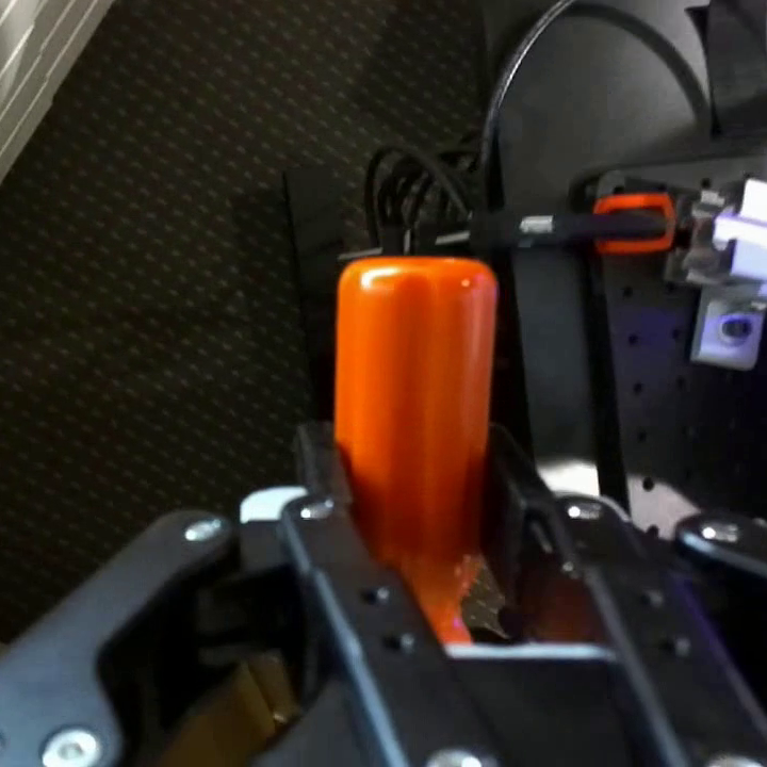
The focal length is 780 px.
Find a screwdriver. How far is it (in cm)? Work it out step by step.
Location: (415, 374)
Endpoints: (336, 444), (485, 452)
Size in the image = √((485 − 336)² + (452 − 444)²) = 149 px
True size ≈ 2.8 cm
Depth = focal length × true size / size in the image = 780 × 2.8 / 149 = 14.7 cm
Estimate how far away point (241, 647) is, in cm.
12.0
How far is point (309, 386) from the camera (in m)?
1.124
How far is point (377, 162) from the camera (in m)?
1.132
